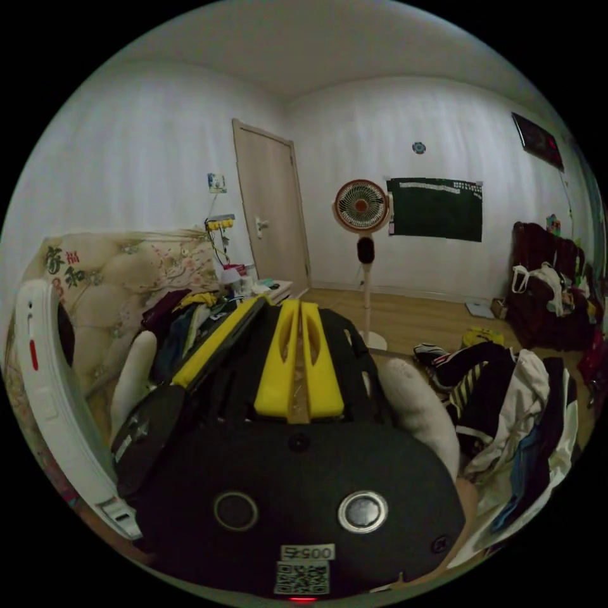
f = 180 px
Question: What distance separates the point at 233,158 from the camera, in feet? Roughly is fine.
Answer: ~5 feet.

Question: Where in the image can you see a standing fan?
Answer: 361,209

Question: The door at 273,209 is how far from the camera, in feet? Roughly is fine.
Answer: ~7 feet.

